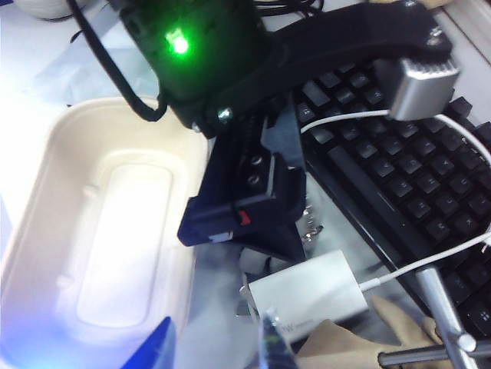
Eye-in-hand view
Prompt: Is the white power adapter at (317, 290) right of the gripper or left of it?
Response: right

Prompt: How far does the hand need to go straight ahead to be even with the white power adapter at (317, 290)? (in centimeters) Just the number.
Response: 9.4

Prompt: Estimate how far the black keyboard at (411, 186) sits to the left or right of the gripper tips. (in centimeters)
Response: right: 12.7

